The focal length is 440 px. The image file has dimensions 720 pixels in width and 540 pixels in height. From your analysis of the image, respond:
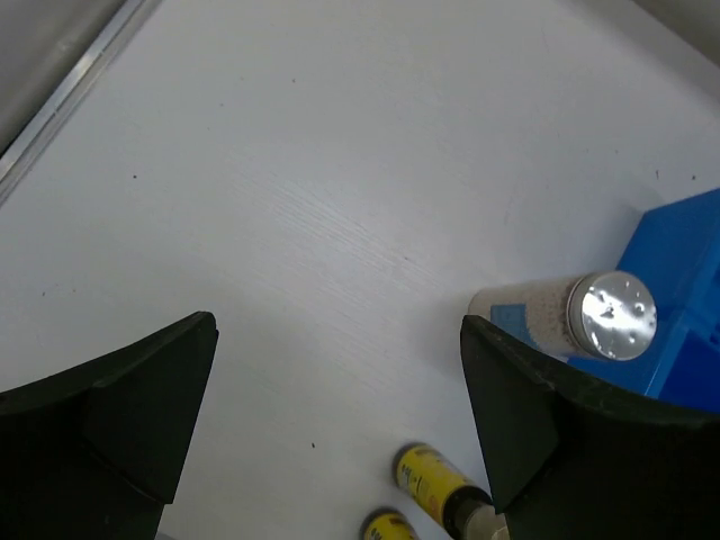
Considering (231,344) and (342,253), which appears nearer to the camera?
(231,344)

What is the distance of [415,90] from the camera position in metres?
0.427

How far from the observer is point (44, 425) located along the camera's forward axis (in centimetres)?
6.9

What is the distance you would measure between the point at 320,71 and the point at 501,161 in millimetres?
196

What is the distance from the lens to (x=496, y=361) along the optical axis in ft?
0.360

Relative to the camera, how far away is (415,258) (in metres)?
0.409

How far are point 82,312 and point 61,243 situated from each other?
0.189 feet

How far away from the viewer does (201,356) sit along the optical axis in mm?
138

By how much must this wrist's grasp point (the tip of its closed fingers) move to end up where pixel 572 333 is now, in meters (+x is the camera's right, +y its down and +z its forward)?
(0.146, 0.021, 0.131)

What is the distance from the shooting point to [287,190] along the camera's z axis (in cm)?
39.0

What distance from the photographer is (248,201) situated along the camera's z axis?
0.383 meters

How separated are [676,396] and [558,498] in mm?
470

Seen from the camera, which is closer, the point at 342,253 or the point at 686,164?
the point at 342,253

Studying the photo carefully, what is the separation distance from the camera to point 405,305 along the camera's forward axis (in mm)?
402

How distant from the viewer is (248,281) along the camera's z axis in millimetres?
375

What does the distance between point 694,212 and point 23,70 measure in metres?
0.587

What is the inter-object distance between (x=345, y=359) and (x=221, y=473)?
136 mm

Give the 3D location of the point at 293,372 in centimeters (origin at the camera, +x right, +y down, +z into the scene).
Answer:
(-5.0, 8.4, 37.5)

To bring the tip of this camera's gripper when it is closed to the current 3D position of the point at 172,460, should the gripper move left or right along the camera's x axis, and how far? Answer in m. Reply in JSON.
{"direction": "left", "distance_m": 0.042}

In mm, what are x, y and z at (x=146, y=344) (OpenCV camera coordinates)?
(-51, 18, 110)

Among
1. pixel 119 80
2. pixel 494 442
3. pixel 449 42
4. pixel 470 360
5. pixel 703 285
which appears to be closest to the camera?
pixel 494 442

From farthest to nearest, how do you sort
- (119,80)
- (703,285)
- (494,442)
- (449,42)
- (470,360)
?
(449,42) → (119,80) → (703,285) → (470,360) → (494,442)

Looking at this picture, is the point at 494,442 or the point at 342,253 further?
the point at 342,253

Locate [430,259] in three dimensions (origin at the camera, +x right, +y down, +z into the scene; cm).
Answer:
(7.3, -1.4, 41.2)

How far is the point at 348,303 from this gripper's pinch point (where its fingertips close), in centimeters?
24.2

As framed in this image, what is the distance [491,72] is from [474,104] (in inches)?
1.63

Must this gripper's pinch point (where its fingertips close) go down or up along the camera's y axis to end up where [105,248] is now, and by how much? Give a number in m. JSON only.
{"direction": "up", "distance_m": 0.038}
